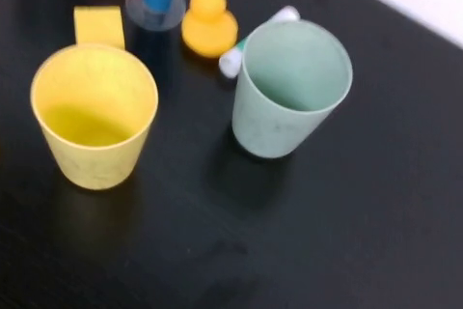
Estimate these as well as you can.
<question>In the real world, how wide is the yellow cup at x=93, y=92? Use a full sentence.</question>
<answer>The breadth of the yellow cup at x=93, y=92 is about 8.0 centimeters.</answer>
<question>open gripper how much for the green cup at x=294, y=77? Use a full sentence.</question>
<answer>The width of the green cup at x=294, y=77 is 7.4 centimeters.</answer>
<question>Work out how long the green cup at x=294, y=77 is. Use a full sentence.</question>
<answer>Taking its longest dimension, the green cup at x=294, y=77 measures about 10.5 centimeters.</answer>
